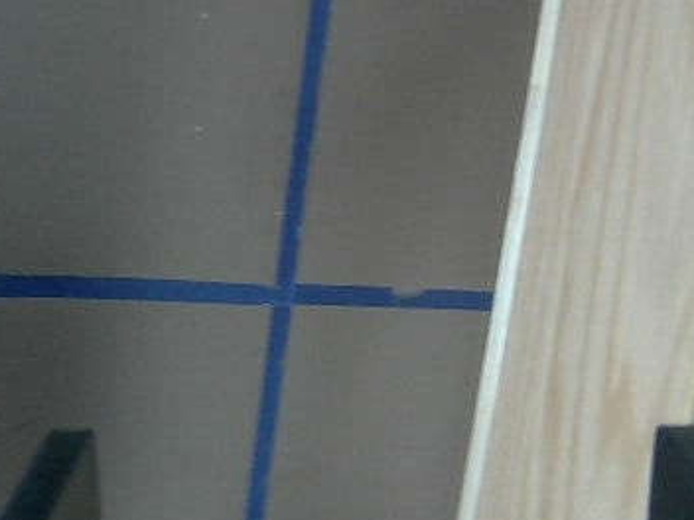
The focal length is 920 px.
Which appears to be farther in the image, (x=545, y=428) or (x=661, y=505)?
(x=545, y=428)

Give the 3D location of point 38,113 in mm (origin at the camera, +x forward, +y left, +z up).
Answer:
(380, 129, 62)

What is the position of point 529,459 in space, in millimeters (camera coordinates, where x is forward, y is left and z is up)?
(427, -83, -91)

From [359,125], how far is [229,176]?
6.5cm

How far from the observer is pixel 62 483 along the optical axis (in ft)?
0.410

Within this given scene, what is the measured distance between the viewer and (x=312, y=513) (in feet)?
1.495

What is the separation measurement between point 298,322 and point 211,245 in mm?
56

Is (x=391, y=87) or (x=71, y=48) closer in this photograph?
(x=71, y=48)

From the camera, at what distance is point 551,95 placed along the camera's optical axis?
1.405 ft

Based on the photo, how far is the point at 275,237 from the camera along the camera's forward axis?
422 mm

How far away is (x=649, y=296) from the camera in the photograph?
1.159 ft

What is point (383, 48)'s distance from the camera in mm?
421

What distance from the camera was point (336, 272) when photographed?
43.5 cm

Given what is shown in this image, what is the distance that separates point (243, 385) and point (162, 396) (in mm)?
38

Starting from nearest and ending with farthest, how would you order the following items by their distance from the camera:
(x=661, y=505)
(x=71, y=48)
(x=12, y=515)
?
1. (x=12, y=515)
2. (x=661, y=505)
3. (x=71, y=48)

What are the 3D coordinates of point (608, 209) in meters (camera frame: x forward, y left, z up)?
(0.381, -0.106, 0.021)

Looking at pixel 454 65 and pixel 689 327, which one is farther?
pixel 454 65

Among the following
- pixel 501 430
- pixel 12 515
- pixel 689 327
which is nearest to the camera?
pixel 12 515

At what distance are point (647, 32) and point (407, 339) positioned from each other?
0.590 feet

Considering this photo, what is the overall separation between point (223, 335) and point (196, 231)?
5.1 cm

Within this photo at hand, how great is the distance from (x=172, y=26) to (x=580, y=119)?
0.181m

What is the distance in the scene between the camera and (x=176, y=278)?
41.2 centimetres

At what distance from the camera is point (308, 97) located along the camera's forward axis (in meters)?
0.415
